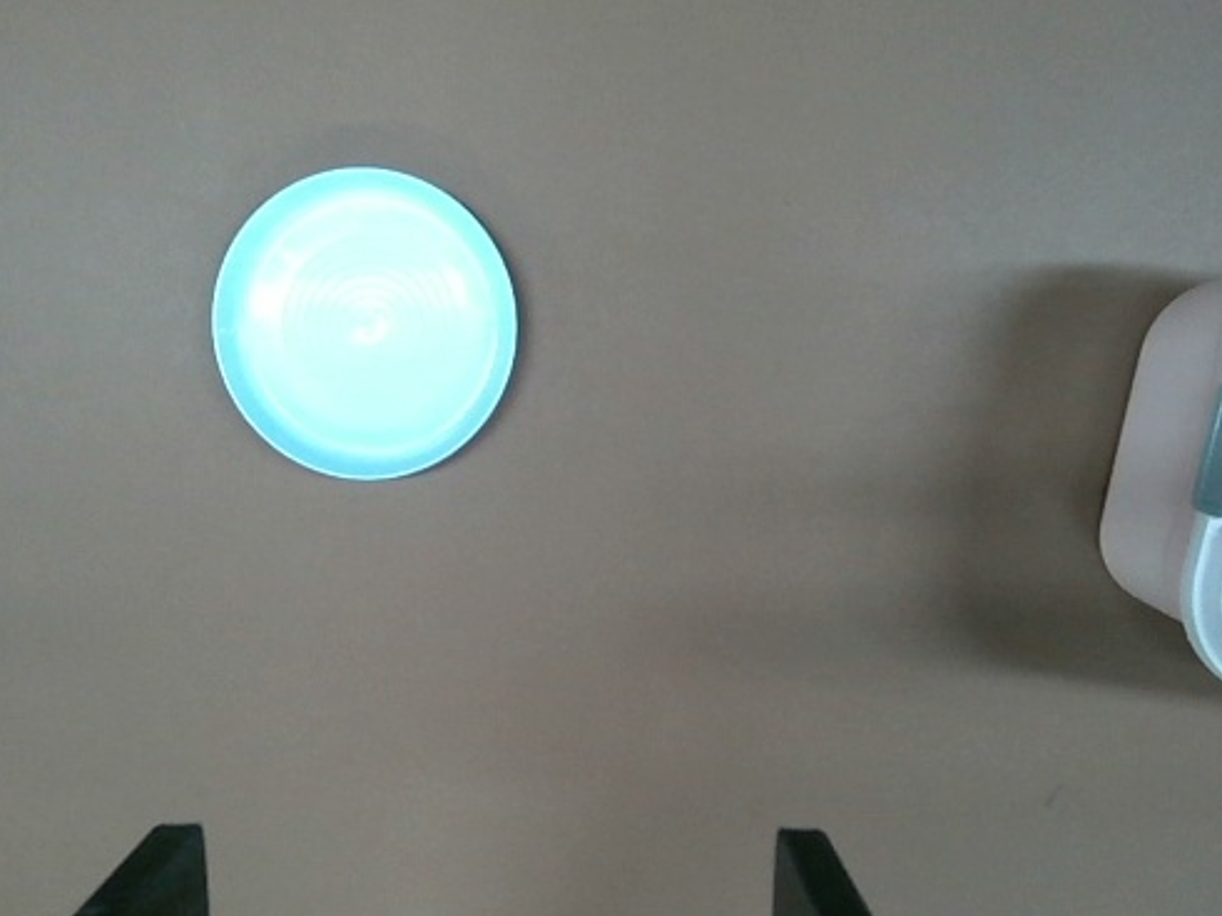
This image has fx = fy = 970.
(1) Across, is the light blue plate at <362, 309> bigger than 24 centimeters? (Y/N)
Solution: N
